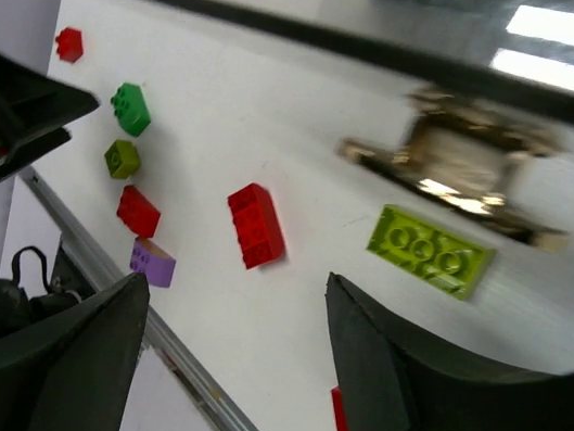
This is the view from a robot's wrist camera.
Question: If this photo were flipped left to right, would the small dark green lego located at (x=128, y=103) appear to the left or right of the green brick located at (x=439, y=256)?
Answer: right

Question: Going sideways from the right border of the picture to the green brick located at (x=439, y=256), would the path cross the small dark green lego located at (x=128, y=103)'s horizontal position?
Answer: no

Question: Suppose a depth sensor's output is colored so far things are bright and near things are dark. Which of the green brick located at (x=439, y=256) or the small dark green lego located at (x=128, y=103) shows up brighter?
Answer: the small dark green lego

